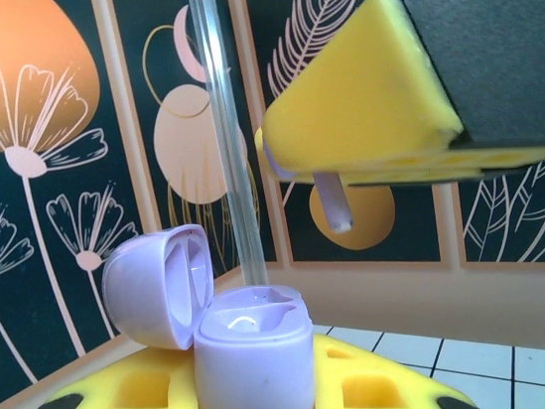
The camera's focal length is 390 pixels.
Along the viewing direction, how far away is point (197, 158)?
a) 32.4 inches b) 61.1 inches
a) 32.4 inches
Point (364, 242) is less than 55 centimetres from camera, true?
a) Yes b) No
b) No
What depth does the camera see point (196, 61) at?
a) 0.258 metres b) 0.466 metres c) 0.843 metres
c) 0.843 metres
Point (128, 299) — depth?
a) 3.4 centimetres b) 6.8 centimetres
b) 6.8 centimetres
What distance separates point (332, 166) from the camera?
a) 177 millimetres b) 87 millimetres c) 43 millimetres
b) 87 millimetres
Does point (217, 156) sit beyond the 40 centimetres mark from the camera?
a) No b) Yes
b) Yes
